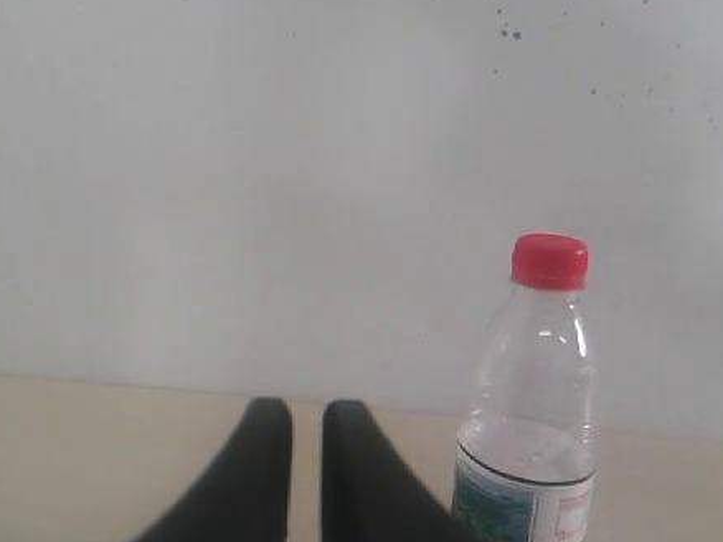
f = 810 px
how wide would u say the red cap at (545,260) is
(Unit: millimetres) 33 millimetres
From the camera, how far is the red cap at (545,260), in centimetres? 36.9 centimetres
